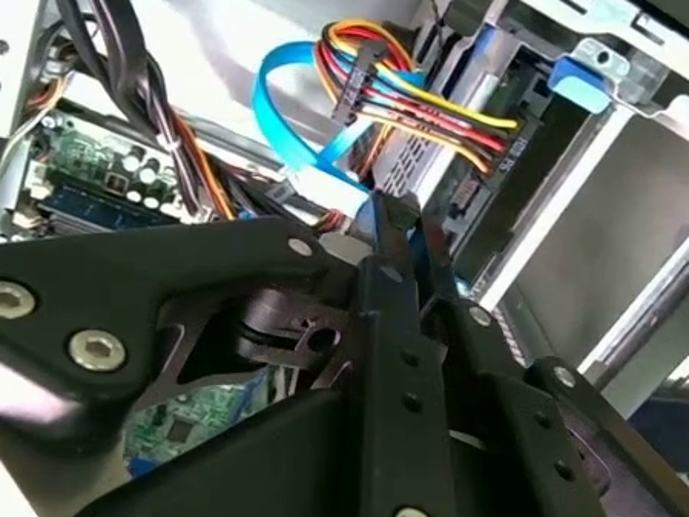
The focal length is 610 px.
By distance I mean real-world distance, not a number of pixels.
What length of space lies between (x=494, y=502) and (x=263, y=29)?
27.6 centimetres

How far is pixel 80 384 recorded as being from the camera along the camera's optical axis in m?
0.064

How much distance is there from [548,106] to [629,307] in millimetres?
72

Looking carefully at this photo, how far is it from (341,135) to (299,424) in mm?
213

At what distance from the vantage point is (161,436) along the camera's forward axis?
41.4 centimetres

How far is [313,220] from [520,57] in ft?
0.434

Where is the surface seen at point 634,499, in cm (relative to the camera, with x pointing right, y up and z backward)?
(4.8, -4.0, -9.8)

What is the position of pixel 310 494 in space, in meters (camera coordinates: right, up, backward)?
(-0.004, -0.028, -0.071)

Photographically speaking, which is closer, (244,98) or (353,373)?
(353,373)

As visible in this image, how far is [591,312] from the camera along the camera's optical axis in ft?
0.821

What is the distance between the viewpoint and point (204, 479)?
2.63 inches

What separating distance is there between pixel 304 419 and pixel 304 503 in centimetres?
1.4

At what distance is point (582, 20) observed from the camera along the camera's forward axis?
0.151m

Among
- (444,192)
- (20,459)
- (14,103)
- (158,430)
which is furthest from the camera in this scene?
(158,430)

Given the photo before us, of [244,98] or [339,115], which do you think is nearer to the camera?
[339,115]

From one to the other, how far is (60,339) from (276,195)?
226 mm

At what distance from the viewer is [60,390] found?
0.208ft

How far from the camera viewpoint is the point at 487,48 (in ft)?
0.643

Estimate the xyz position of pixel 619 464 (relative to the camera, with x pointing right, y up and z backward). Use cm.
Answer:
(4.7, -3.5, -10.1)

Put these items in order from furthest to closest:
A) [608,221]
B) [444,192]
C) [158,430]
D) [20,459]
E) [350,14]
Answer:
1. [158,430]
2. [350,14]
3. [608,221]
4. [444,192]
5. [20,459]

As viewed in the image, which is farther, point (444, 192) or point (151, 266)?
point (444, 192)

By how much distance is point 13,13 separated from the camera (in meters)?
0.147

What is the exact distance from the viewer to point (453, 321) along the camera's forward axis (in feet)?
0.414
